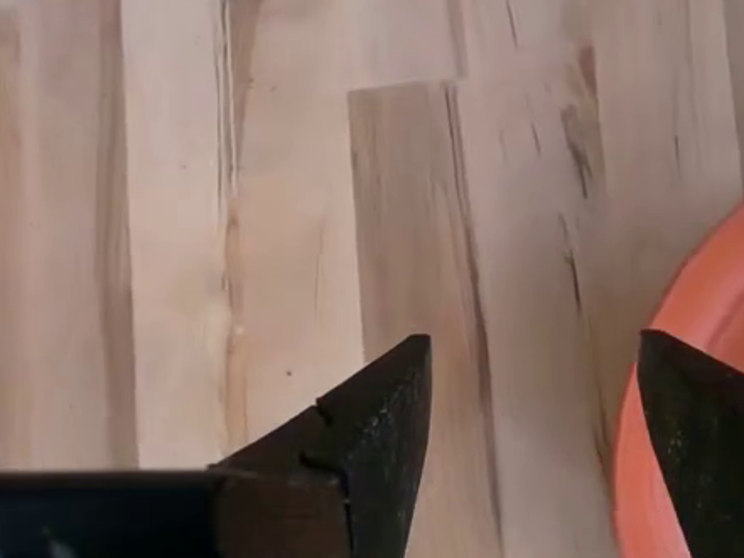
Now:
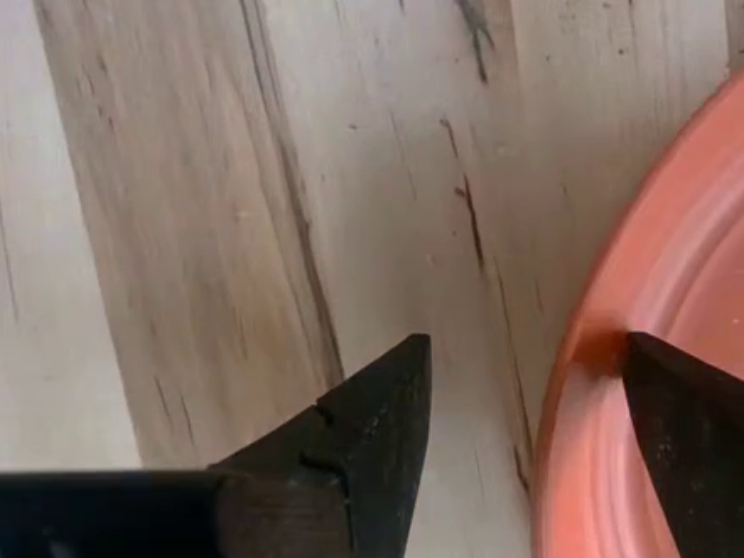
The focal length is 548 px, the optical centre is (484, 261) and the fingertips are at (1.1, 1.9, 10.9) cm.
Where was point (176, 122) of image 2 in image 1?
[412, 212]
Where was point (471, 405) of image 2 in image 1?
[573, 425]
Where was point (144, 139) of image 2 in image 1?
[394, 222]
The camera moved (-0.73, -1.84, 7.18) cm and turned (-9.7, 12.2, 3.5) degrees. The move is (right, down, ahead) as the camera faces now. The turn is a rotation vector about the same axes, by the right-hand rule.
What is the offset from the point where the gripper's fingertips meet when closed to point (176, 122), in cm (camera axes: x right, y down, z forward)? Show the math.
Match in image 1: (412, 212)
Lens distortion: small
Corrected for the turn = (412, 212) rotated by (9.7, -12.2, -3.5) degrees = (277, 119)
Disparity in x = 277 - 176 = 101 px
Pixels from centre = 277 - 484 = -207 px
Depth = (focal length · move right - pixels from centre · move ahead) / disparity = (548 · (-0.73) - (-207) · 7.18) / 101 = (-400.04 - (-1486.26)) / 101 = 1086.22 / 101 = 10.8 cm
Right of the camera = (x - centre x) · depth / focal length = (176 - 484) · 10.8 / 548 = -6.1 cm
Down from the camera = (y - centre y) · depth / focal length = (122 - 261) · 10.8 / 548 = -2.7 cm
Offset = (right, down, depth) - fingertips = (-6.1, -2.7, 10.8) - (1.1, 1.9, 10.9) = (-7.2, -4.6, -0.1) cm
Would closing now pinch that exact spot? no
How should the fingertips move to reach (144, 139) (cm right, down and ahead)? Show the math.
Match in image 1: (394, 222)
Lens distortion: small
Corrected for the turn = (394, 222) rotated by (9.7, -12.2, -3.5) degrees = (258, 131)
Disparity in x = 258 - 144 = 114 px
Pixels from centre = 258 - 484 = -226 px
Depth = (focal length · move right - pixels from centre · move ahead) / disparity = (548 · (-0.73) - (-226) · 7.18) / 114 = (-400.04 - (-1622.68)) / 114 = 1222.64 / 114 = 10.7 cm
Right of the camera = (x - centre x) · depth / focal length = (144 - 484) · 10.7 / 548 = -6.6 cm
Down from the camera = (y - centre y) · depth / focal length = (139 - 261) · 10.7 / 548 = -2.4 cm
Offset = (right, down, depth) - fingertips = (-6.6, -2.4, 10.7) - (1.1, 1.9, 10.9) = (-7.7, -4.3, -0.2) cm
Would closing now pinch that exact spot? no
